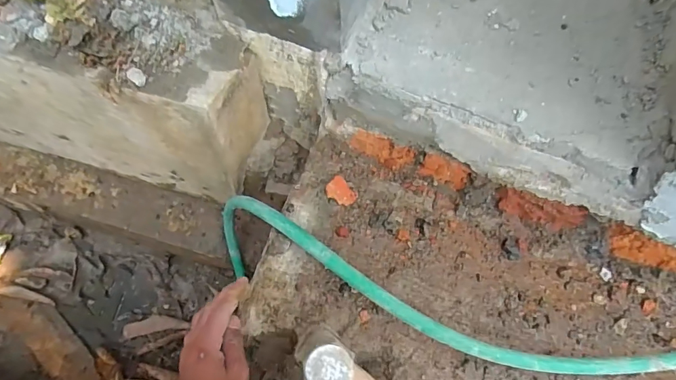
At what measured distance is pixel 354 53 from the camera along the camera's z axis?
1.697 feet

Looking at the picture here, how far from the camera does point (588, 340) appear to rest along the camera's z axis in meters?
0.542

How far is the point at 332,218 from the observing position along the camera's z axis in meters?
0.590

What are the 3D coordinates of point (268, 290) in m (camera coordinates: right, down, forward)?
(-0.088, 0.127, 0.552)

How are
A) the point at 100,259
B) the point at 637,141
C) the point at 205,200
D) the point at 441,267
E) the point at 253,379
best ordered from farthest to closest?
the point at 100,259 > the point at 205,200 > the point at 441,267 > the point at 253,379 > the point at 637,141

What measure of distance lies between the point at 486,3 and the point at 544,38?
0.082 metres

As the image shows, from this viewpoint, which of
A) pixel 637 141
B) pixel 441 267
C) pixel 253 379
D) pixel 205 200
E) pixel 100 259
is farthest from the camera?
pixel 100 259

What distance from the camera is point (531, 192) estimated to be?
0.559 m

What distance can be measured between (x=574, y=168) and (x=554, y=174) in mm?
30

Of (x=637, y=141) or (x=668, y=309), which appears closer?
(x=637, y=141)

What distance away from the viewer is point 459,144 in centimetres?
53.7

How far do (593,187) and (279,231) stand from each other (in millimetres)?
377

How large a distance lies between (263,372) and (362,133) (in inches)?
12.85

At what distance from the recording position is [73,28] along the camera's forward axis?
526 mm

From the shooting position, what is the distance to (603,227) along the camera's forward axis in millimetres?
567

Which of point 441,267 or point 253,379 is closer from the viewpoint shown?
point 253,379

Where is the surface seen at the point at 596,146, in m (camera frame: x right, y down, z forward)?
(0.278, -0.047, 0.471)

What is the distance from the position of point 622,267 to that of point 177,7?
650 millimetres

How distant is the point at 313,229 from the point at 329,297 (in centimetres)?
9.1

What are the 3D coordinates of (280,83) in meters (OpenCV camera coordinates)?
(-0.079, -0.145, 0.602)

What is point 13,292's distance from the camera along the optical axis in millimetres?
927

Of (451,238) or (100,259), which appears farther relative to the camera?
(100,259)

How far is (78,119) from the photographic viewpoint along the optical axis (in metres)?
0.657
